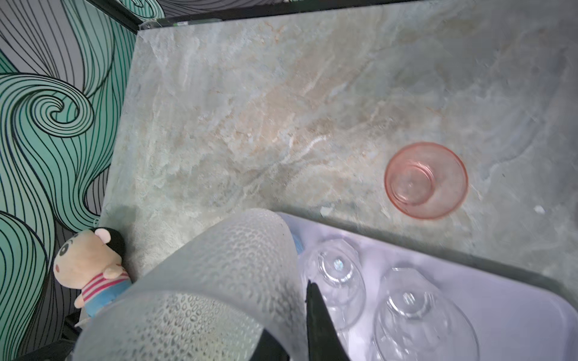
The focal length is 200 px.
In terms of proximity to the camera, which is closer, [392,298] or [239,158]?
[392,298]

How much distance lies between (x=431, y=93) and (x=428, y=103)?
0.52 inches

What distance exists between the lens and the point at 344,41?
32.9 centimetres

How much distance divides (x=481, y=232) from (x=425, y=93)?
0.600ft

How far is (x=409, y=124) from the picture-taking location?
0.938 ft

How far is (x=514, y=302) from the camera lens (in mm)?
230

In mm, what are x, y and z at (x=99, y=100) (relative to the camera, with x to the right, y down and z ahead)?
(-499, -184, 514)

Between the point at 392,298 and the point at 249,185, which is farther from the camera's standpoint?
the point at 249,185

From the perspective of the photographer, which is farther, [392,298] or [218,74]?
[218,74]

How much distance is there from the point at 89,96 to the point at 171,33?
0.821 feet

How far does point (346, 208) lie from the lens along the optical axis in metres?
0.305

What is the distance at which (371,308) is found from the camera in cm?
27.9

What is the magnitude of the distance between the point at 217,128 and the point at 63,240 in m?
0.481

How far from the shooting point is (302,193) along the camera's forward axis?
13.05 inches

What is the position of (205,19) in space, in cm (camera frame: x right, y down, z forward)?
(-20.6, -33.5, 45.7)

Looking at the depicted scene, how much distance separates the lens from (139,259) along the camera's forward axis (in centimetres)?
44.7

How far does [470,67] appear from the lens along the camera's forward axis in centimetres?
26.7
